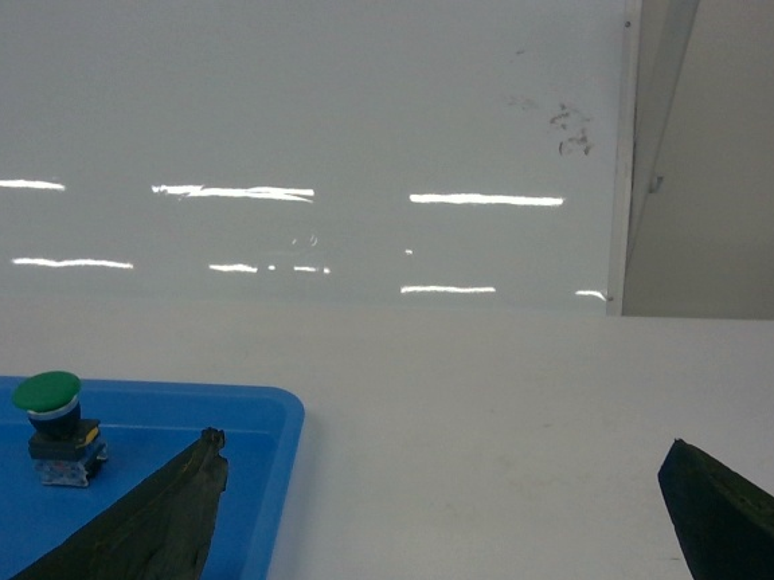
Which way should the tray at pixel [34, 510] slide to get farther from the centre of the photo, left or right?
left
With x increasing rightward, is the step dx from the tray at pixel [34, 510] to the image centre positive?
yes
